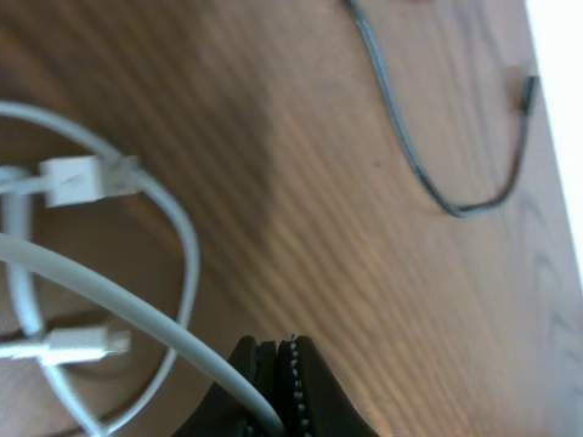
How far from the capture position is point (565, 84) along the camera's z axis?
37.1 centimetres

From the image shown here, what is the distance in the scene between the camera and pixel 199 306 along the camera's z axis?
16.1cm

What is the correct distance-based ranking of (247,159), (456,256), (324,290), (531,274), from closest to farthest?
(247,159), (324,290), (456,256), (531,274)

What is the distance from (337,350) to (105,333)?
131mm

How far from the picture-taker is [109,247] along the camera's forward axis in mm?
134

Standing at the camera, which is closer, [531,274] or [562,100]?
[562,100]

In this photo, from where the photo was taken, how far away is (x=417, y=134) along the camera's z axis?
0.831ft

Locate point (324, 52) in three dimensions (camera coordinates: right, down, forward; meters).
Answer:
(0.016, -0.081, 0.193)

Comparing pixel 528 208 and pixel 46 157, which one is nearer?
pixel 46 157

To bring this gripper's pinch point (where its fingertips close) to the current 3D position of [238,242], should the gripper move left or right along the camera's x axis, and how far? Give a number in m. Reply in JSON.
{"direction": "left", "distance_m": 0.018}

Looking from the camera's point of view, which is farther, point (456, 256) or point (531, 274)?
point (531, 274)

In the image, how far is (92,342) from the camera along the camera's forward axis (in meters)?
0.134

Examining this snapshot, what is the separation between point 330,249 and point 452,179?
0.435ft

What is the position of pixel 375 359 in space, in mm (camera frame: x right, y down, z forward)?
(53, 89, 251)

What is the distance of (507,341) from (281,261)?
323mm

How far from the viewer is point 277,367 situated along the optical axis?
0.261 feet

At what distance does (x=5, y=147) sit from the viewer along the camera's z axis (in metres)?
0.111

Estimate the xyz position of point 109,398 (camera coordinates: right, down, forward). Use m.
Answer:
(-0.066, 0.066, 0.140)

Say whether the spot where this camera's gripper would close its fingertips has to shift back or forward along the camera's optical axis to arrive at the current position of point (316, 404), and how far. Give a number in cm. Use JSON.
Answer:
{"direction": "back", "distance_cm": 3.3}

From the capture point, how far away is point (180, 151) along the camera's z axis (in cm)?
14.8

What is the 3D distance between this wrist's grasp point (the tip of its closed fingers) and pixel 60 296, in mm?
78

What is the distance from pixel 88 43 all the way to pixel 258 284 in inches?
4.53

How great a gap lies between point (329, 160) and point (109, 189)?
11.0 centimetres

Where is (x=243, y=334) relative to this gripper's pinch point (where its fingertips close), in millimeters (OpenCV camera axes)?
(-17, 19, 83)

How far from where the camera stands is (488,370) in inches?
14.88

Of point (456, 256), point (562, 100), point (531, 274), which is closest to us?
point (456, 256)

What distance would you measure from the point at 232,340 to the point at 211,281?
1.21 inches
